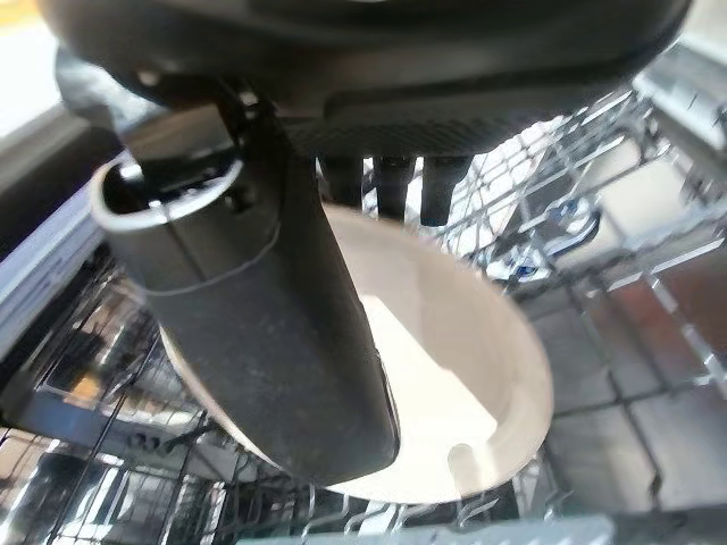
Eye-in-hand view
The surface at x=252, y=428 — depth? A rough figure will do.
9 cm
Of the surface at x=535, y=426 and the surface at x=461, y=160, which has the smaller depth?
the surface at x=461, y=160
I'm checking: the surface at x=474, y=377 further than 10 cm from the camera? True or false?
true
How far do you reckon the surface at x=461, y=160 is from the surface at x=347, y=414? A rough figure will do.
9 cm
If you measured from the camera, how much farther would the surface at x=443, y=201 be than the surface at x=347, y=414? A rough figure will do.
6 cm
